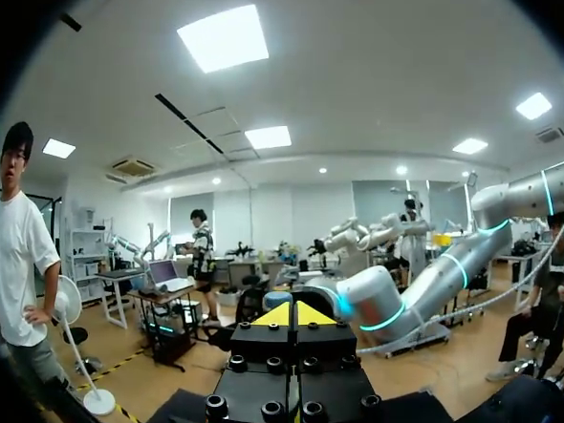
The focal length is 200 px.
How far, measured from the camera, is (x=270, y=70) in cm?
151.6

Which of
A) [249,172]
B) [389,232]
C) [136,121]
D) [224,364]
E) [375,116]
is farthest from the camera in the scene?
[249,172]

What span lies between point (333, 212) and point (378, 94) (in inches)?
131.91

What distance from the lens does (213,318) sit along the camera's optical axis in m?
2.468

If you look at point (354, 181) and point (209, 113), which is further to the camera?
point (354, 181)

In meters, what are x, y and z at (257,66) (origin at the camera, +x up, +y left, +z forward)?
(1.289, 0.229, 1.448)

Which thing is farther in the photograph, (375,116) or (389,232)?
(375,116)

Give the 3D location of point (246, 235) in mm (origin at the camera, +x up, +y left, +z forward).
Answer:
(-584, 887, 4947)

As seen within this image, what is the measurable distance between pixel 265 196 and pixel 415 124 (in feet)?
12.220

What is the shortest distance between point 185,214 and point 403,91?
5569 mm

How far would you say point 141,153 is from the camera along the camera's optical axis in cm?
263.6

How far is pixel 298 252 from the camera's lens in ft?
12.999

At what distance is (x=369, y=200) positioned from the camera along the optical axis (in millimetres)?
4833

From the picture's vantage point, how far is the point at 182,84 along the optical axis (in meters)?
1.488

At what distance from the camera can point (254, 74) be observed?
1565 millimetres

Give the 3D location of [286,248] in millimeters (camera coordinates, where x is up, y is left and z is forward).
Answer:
(-698, -80, 3761)

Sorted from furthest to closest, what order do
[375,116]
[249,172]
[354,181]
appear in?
[354,181], [249,172], [375,116]

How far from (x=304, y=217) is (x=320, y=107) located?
10.111ft

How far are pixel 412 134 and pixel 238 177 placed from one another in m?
3.468

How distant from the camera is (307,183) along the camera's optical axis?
5.040 m

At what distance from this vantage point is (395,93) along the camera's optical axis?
1.705m

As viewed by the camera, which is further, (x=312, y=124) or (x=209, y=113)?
(x=312, y=124)

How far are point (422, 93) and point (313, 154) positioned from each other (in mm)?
2196
